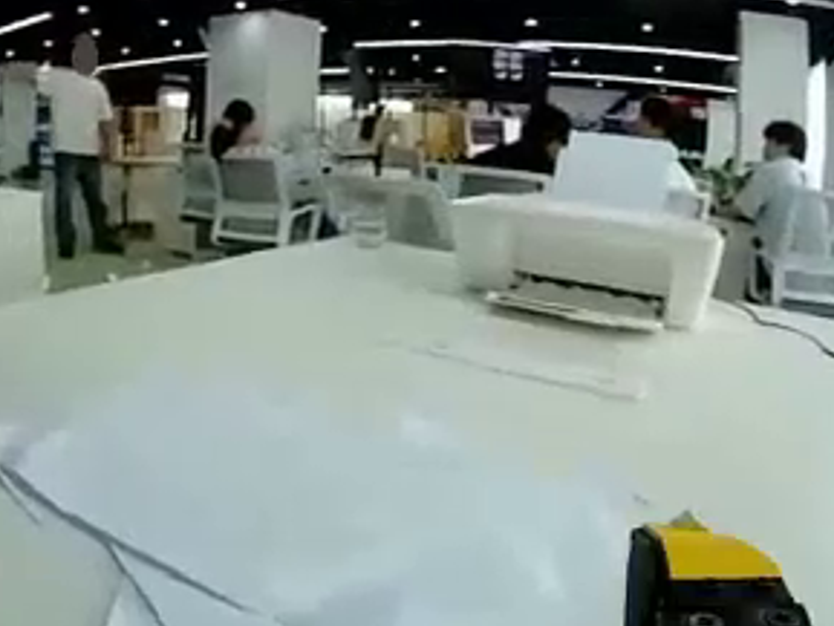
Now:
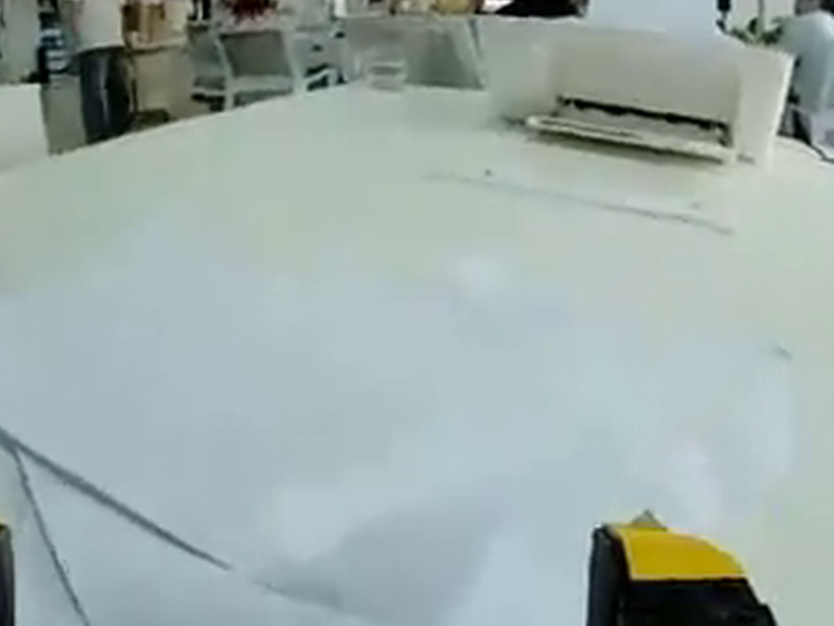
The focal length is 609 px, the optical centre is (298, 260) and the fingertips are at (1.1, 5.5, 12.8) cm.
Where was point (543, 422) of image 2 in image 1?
[457, 542]
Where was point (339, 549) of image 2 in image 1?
[319, 604]
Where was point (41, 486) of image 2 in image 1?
[134, 568]
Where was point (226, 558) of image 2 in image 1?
[250, 604]
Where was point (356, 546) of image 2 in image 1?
[330, 604]
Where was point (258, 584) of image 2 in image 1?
[279, 623]
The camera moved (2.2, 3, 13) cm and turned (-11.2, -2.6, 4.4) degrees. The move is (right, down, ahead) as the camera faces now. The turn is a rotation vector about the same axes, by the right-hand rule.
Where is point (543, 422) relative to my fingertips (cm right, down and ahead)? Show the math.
Same point in image 1: (457, 542)
Lens distortion: too large to triangulate
Depth by eye ~ 21.2 cm
Right of the camera ~ 9.3 cm
Down from the camera ~ 6.1 cm
From the fingertips = (right, down, depth) - fingertips = (9.3, 6.1, 21.2) - (1.1, 5.5, 12.8) = (8.2, 0.6, 8.4) cm
Is that point where the fingertips would close? no
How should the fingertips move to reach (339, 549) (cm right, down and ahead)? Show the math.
Same point in image 1: (319, 604)
Lens distortion: too large to triangulate
Depth by eye ~ 16.4 cm
Right of the camera ~ 1.2 cm
Down from the camera ~ 8.5 cm
From the fingertips = (right, down, depth) - fingertips = (1.2, 8.5, 16.4) - (1.1, 5.5, 12.8) = (0.1, 3.0, 3.6) cm
Is that point where the fingertips would close? no
